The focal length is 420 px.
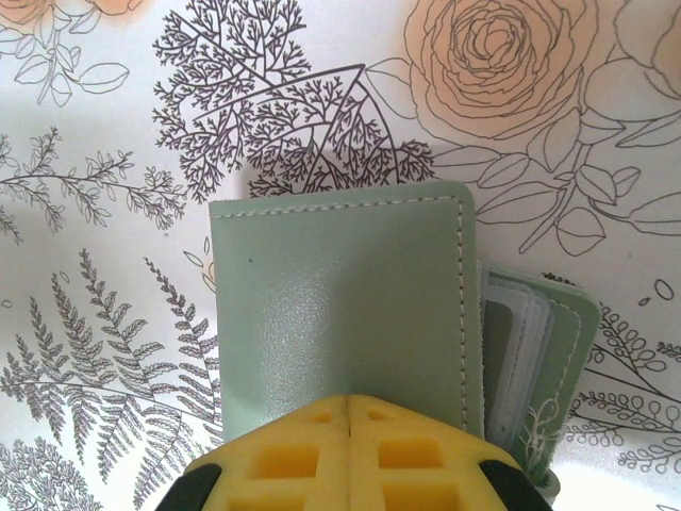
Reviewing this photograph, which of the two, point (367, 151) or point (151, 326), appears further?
point (151, 326)

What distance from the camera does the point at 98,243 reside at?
0.448ft

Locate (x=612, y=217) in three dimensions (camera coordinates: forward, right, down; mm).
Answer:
(82, 53, -7)

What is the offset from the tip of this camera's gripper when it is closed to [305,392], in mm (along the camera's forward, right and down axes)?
(3, -10, -4)

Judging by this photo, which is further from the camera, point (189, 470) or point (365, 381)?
point (365, 381)

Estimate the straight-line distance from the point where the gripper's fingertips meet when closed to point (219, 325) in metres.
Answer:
0.038

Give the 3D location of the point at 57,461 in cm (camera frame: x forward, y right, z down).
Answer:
(17.0, -11.8, 8.5)

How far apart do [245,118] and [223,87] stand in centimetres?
1.0

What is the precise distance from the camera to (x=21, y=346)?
6.45 inches

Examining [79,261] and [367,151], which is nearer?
[367,151]

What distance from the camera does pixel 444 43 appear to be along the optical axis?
87 mm

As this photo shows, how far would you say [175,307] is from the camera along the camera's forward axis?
12.9 cm

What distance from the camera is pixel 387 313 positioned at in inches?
3.44

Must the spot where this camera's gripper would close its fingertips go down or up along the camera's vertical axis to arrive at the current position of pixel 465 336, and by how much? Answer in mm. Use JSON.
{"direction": "up", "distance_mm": 19}

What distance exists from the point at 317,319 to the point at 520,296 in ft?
0.143

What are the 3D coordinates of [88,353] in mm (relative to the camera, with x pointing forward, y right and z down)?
(149, -92, 36)

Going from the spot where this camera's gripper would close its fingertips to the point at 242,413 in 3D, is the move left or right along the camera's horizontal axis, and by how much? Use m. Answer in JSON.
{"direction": "left", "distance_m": 0.027}

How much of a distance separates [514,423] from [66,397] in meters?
0.161

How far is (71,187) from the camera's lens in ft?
0.448

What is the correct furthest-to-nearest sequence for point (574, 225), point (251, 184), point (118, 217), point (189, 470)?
point (118, 217) → point (251, 184) → point (574, 225) → point (189, 470)

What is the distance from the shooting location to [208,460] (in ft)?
0.213

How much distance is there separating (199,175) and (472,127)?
7.4cm

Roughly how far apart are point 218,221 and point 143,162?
0.046 m

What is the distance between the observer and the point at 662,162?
0.077 m

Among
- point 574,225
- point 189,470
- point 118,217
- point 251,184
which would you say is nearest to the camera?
point 189,470

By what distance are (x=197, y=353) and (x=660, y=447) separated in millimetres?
121

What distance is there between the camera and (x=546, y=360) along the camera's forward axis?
0.285 ft
